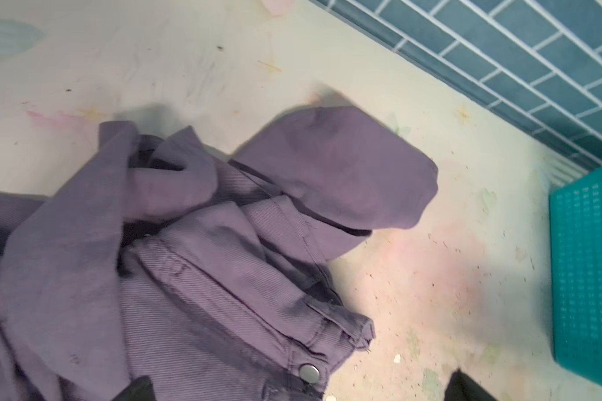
### For someone facing the lens head-on, which arm, right or left, could reach the cloth at 161,273 without crossing their body? Return JSON.
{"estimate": "right"}

### The cloth at 161,273 sits toward which compass direction, east or west, if this photo was taken with the camera level and looking south? Return JSON.
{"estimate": "east"}

